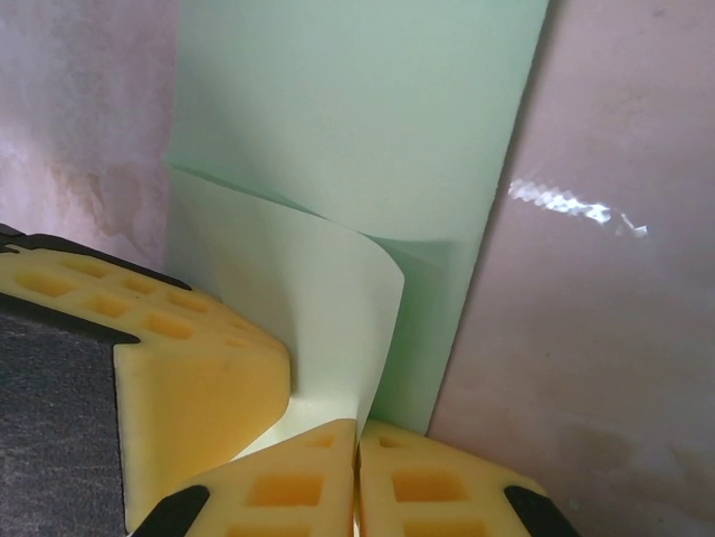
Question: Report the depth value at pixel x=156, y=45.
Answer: That's 12.0 cm.

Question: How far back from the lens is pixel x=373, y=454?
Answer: 7.3 cm, roughly.

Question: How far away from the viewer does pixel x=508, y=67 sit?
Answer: Close to 6.5 cm.

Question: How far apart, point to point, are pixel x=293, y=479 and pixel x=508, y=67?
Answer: It's about 7.2 cm.

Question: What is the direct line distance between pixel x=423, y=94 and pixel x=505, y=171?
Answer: ~1.9 cm

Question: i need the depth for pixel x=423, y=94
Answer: That's 7.3 cm.

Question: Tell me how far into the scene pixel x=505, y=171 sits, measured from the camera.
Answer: The depth is 6.8 cm.

